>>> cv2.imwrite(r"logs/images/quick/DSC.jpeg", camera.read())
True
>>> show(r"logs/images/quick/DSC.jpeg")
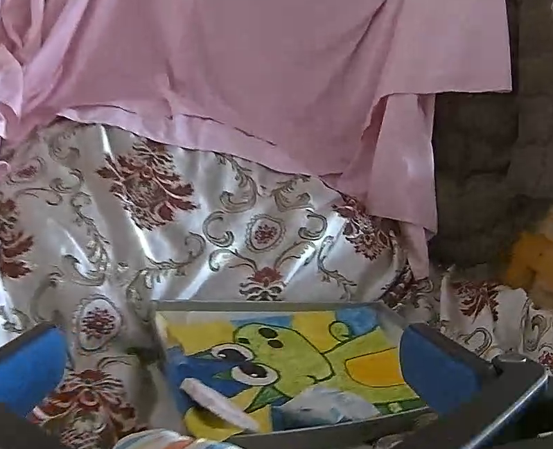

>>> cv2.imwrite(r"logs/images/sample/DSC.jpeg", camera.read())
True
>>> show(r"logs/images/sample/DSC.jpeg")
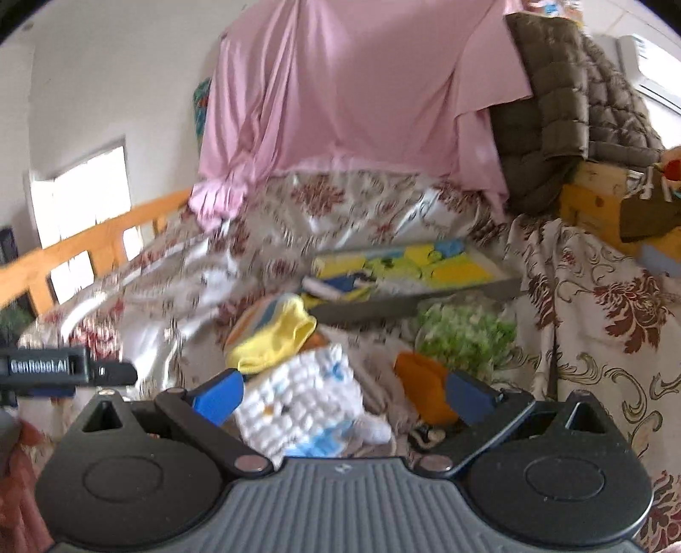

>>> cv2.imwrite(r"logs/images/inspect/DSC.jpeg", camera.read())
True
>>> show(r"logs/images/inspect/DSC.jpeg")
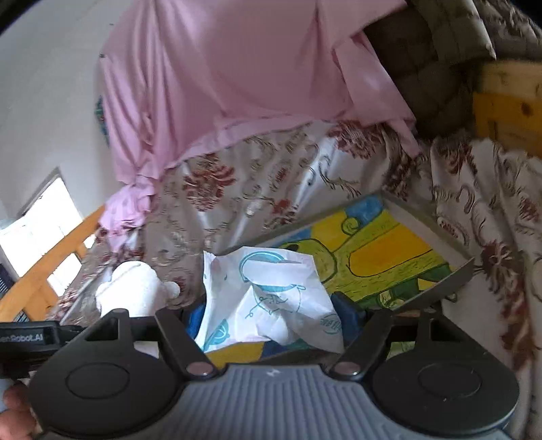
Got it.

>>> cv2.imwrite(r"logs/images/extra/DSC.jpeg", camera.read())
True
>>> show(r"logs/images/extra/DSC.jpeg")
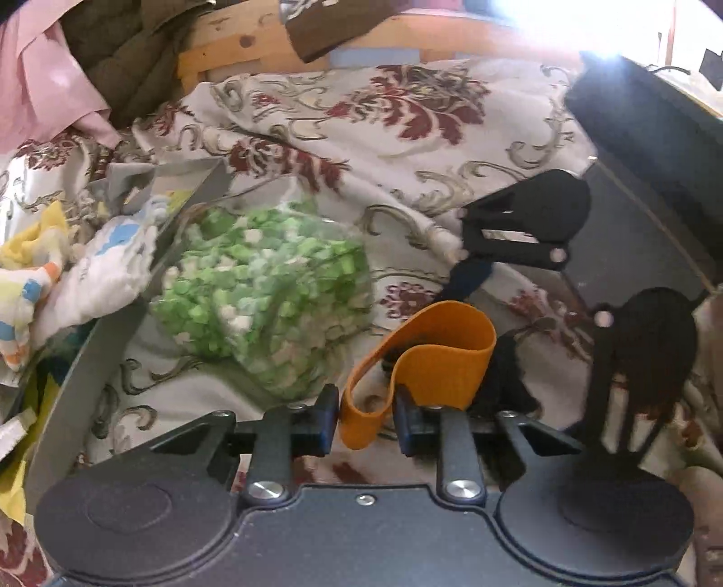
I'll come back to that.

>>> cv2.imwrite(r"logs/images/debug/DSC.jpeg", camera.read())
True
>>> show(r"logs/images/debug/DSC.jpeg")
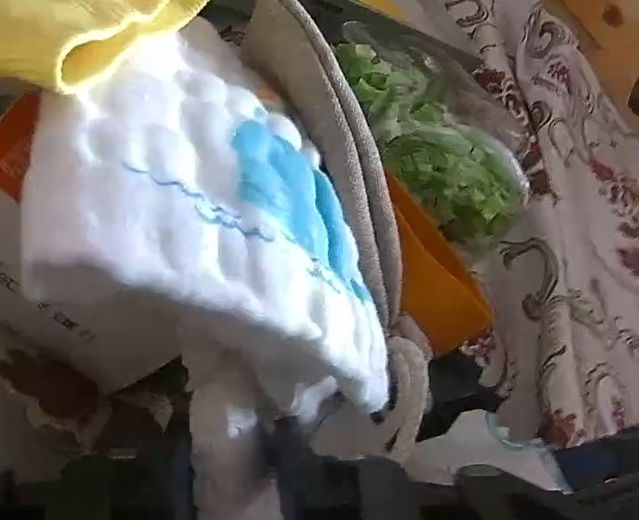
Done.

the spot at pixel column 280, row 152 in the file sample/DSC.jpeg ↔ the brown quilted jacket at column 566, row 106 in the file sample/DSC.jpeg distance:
0.961 m
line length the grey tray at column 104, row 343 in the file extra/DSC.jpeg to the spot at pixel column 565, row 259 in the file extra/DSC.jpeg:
0.272 m
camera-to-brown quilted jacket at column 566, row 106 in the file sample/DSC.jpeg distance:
0.506 m
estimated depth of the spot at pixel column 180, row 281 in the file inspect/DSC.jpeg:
0.442 m
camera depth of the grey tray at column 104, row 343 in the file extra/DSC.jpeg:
0.171 m
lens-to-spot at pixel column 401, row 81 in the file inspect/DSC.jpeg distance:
0.461 m
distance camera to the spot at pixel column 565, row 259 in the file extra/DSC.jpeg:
0.141 m
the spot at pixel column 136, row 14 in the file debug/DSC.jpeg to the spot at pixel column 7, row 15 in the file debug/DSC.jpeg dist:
0.037 m
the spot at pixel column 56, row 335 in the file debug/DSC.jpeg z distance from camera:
0.154 m
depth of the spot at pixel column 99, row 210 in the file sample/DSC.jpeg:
1.395 m
